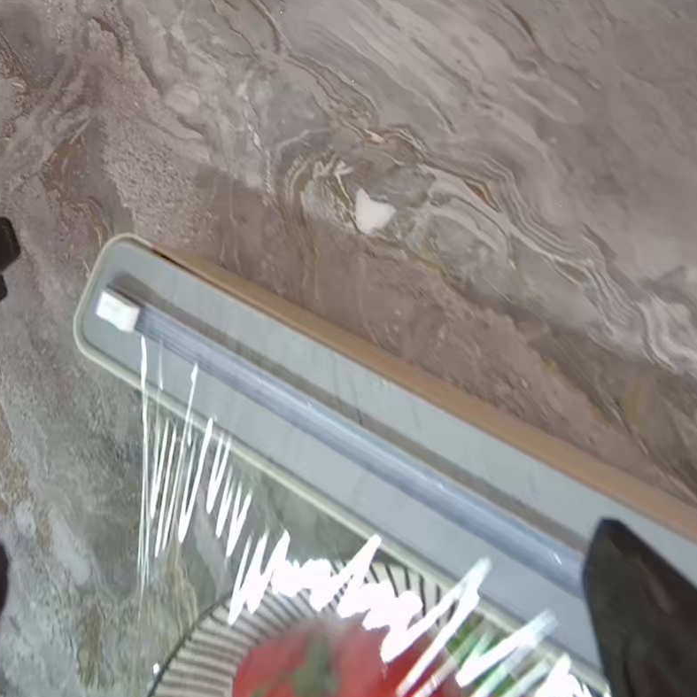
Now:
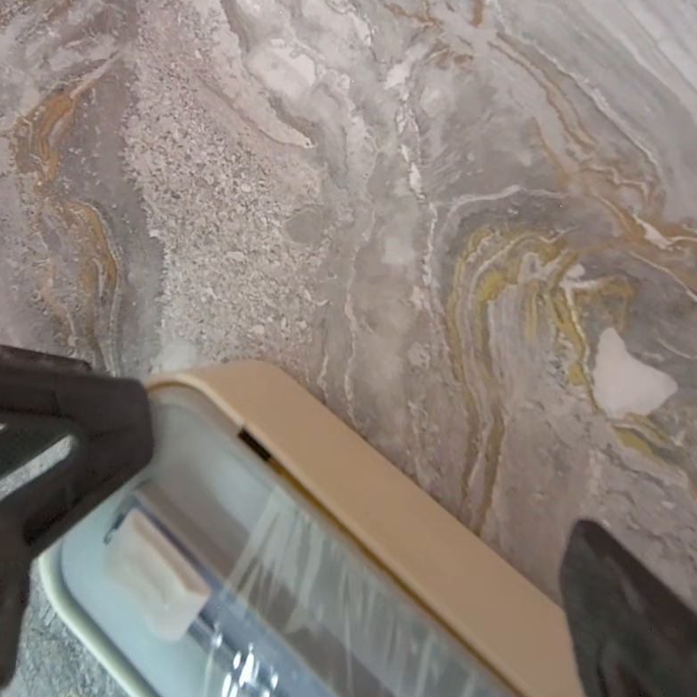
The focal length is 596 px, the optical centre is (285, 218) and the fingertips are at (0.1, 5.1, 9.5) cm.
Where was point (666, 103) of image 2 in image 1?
[373, 69]
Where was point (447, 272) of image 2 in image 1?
[278, 183]
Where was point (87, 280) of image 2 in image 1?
[91, 240]
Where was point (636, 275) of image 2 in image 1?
[369, 159]
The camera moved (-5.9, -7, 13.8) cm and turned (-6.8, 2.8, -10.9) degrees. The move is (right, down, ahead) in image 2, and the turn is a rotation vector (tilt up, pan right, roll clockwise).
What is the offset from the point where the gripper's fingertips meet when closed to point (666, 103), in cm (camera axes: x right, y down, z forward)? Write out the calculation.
Match in image 1: (373, 69)
Lens distortion: small
With the camera's turn undone = (373, 69) rotated by (6.8, -2.8, 10.9) degrees = (380, 10)
Parallax in x = 380 − 666 = -286 px
Pixels from centre = 380 − 285 = 95 px
Depth = (focal length × move right − pixels from centre × move ahead) ÷ parallax = (596 × (-5.9) − 95 × 13.8) ÷ (-286) = (-3516.4 − 1311) ÷ (-286) = -4827.4 ÷ (-286) = 16.9 cm
Right of the camera ≈ 10.8 cm
Down from the camera ≈ -3.0 cm
From the fingertips = (right, down, depth) − fingertips = (10.8, -3.0, 16.9) − (0.1, 5.1, 9.5) = (10.7, -8.1, 7.4) cm
If I closed now, would that point be between the fingertips? no
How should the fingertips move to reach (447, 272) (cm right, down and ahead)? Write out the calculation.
Match in image 1: (278, 183)
Lens distortion: small
With the camera's turn undone = (278, 183) rotated by (6.8, -2.8, 10.9) degrees = (262, 108)
Parallax in x = 262 − 447 = -185 px
Pixels from centre = 262 − 285 = -23 px
Depth = (focal length × move right − pixels from centre × move ahead) ÷ parallax = (596 × (-5.9) − (-23) × 13.8) ÷ (-185) = (-3516.4 − (-317.4)) ÷ (-185) = -3199 ÷ (-185) = 17.3 cm
Right of the camera = (x − centre x) × depth ÷ focal length = (447 − 285) × 17.3 ÷ 596 = 4.7 cm
Down from the camera = (y − centre y) × depth ÷ focal length = (272 − 218) × 17.3 ÷ 596 = 1.6 cm
From the fingertips = (right, down, depth) − fingertips = (4.7, 1.6, 17.3) − (0.1, 5.1, 9.5) = (4.6, -3.5, 7.8) cm
If I closed now, would that point be between the fingertips? no
